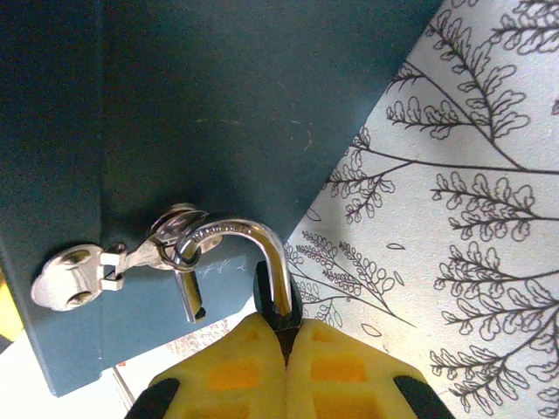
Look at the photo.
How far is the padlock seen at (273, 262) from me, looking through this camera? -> That's 0.085 m.
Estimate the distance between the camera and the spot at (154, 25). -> The depth is 0.046 m.
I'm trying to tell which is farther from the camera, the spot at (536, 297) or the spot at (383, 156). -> The spot at (383, 156) is the farther one.
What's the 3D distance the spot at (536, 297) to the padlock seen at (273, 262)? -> About 0.054 m, straight-line.
